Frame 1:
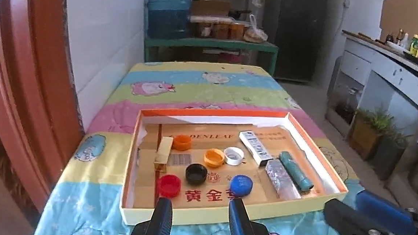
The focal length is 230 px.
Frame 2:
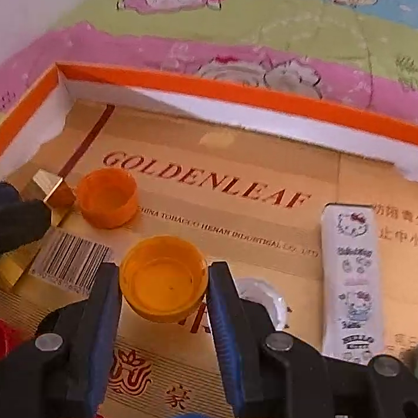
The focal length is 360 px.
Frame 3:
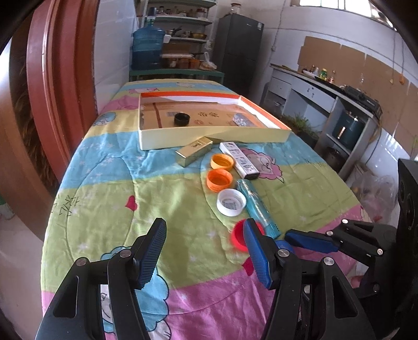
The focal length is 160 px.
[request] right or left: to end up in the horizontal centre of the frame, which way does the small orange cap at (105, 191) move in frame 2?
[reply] right
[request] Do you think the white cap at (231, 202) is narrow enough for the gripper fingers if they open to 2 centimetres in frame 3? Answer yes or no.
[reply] no
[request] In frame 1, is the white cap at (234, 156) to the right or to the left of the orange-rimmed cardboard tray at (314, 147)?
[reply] left
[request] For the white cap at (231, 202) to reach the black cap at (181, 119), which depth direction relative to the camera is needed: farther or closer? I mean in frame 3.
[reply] farther
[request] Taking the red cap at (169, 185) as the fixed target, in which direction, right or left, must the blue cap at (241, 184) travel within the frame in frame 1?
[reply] left
